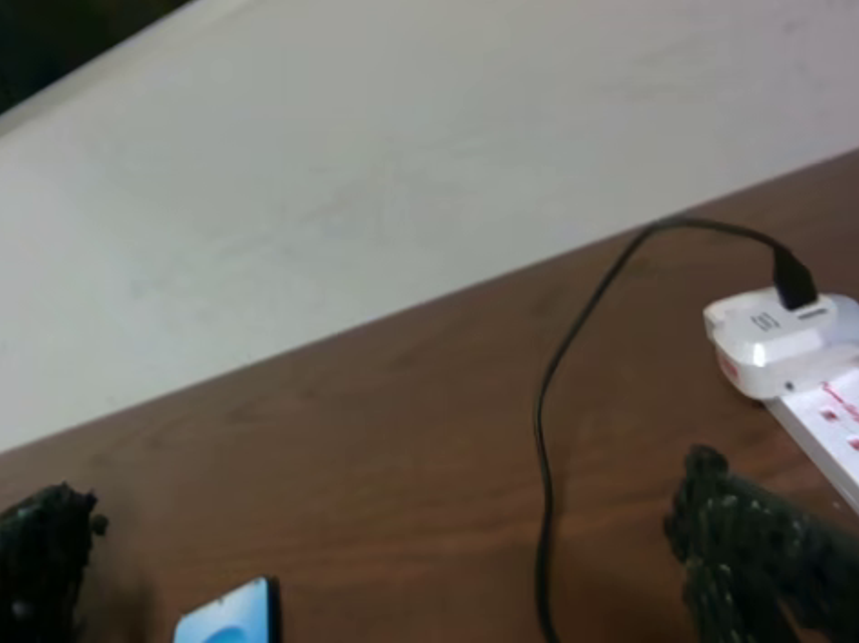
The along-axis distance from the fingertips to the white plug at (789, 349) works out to 0.195 m.
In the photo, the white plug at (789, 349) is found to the right of the gripper.
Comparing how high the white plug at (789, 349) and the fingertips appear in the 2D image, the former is higher.
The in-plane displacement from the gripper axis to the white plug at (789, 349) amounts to 0.218 m right and 0.070 m down.
